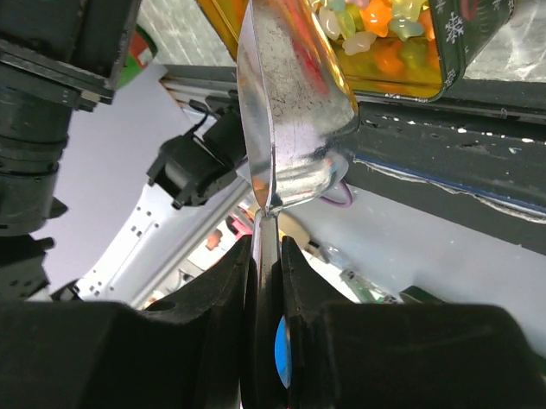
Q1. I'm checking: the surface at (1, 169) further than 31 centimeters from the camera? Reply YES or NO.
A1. NO.

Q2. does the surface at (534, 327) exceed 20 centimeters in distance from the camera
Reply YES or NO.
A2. YES.

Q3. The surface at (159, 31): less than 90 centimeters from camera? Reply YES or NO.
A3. YES.

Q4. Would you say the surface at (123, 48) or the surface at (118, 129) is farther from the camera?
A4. The surface at (118, 129).

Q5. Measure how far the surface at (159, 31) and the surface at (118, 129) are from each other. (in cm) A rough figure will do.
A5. 25 centimeters.

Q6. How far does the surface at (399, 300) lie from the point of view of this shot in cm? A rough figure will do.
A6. 67 centimeters.

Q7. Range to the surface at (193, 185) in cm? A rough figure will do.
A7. 42 centimeters.

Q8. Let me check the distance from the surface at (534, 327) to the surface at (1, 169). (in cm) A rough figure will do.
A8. 50 centimeters.

